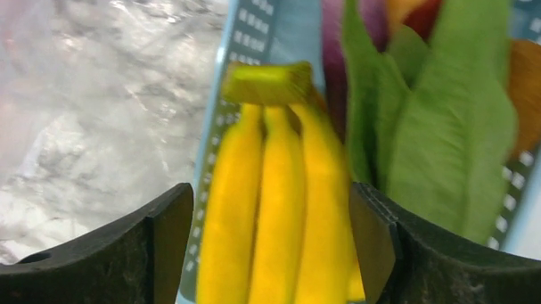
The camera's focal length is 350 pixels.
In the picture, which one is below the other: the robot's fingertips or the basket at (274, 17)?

the robot's fingertips

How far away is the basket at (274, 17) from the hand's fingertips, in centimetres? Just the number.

19.2

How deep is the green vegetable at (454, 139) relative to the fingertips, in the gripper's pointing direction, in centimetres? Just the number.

1.7

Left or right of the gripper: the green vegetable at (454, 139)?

right

